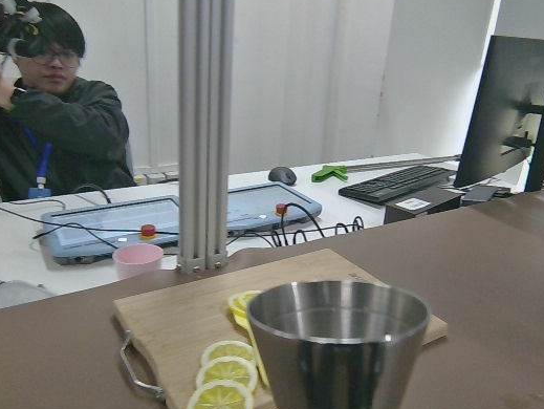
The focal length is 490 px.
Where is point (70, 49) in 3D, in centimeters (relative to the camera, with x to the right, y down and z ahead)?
(-51.2, -39.3, 128.6)

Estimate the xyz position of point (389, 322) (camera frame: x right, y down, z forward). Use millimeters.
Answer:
(34, 34, 138)

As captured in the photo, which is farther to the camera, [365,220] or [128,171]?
[128,171]

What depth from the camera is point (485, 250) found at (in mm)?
821

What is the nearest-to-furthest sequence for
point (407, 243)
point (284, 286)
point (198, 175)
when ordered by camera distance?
point (284, 286) → point (198, 175) → point (407, 243)

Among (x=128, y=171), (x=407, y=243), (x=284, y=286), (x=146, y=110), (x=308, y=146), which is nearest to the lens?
(x=284, y=286)

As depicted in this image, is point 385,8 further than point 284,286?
Yes

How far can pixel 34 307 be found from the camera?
0.601 m

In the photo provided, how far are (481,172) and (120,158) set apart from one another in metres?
0.976

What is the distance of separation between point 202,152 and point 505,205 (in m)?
0.733

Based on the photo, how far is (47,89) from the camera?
131.1 cm

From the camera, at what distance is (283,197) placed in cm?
123.9

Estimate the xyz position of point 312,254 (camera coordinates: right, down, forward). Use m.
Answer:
(0.062, 0.076, 0.734)

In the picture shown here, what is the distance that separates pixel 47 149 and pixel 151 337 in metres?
1.012

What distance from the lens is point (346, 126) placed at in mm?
2681

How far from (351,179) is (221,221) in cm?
90.1

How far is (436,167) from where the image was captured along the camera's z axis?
62.99 inches

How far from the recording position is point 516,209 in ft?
3.377

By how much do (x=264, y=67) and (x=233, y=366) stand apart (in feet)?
8.498

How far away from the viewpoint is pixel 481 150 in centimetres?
106.8

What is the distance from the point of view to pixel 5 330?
0.555 meters

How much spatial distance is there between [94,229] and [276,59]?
7.062ft
